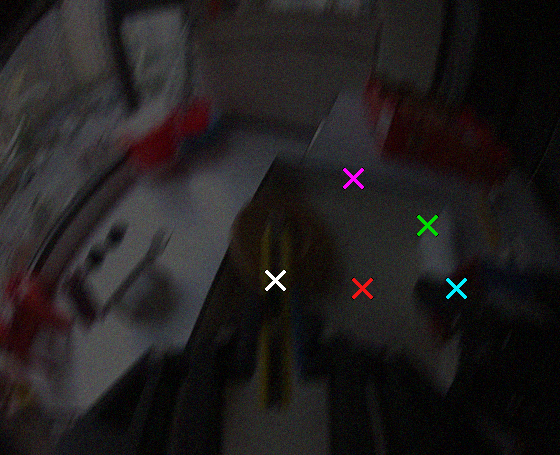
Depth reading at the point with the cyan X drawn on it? Approximately 6.9 cm.
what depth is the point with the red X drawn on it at Approximately 17.1 cm.
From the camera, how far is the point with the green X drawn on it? Approximately 20.9 cm.
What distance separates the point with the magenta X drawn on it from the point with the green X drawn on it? Approximately 11.0 cm.
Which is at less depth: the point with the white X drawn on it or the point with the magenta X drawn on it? The point with the white X drawn on it.
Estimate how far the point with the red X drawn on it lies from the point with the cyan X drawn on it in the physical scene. Approximately 10.4 cm.
